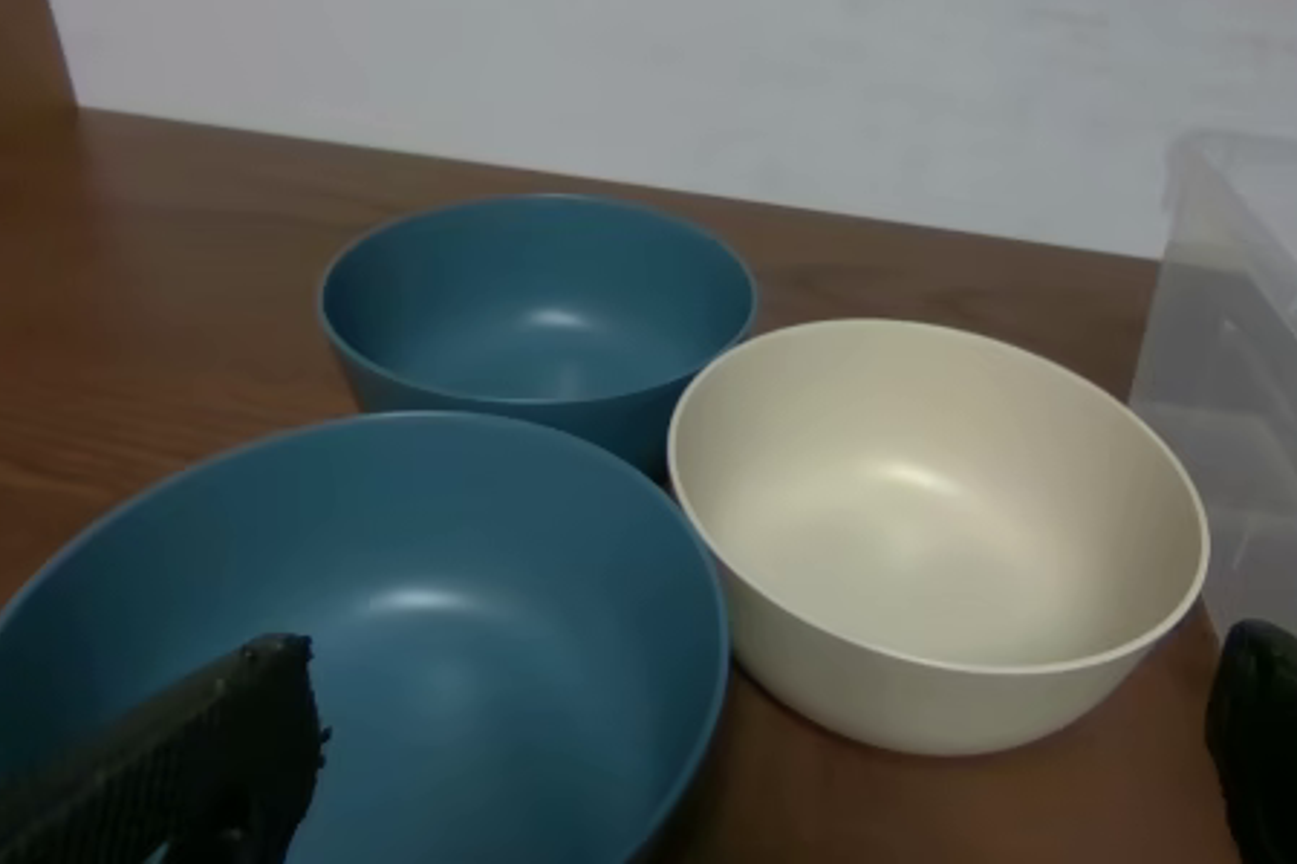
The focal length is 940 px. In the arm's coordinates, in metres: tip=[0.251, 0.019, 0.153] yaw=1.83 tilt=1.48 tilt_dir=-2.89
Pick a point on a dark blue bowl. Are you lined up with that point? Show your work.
Dark blue bowl: at (544, 310)
Where the gripper would land if lowered straight down: below the picture
Gap right in the picture ≈ -0.081 m
Gap up in the picture ≈ 0.330 m
Picture right, in the arm's axes = (cos(yaw), sin(yaw)) = (cos(1.83), sin(1.83)) = (-0.256, 0.967)
Picture up, in the arm's axes = (-sin(yaw), cos(yaw)) = (-0.967, -0.256)
Move = gap right * picture right + gap up * picture up = -0.081 * (-0.256, 0.967) + 0.330 * (-0.967, -0.256) = (-0.298, -0.163) m
Goal = tip + move = (0.251, 0.019) + (-0.298, -0.163) = (-0.047, -0.144) m
Distance to move = sqrt((-0.298)^2 + (-0.163)^2) = 0.340 m
Lined up (within 0.02 m)? 0.340 >= 0.02, so no
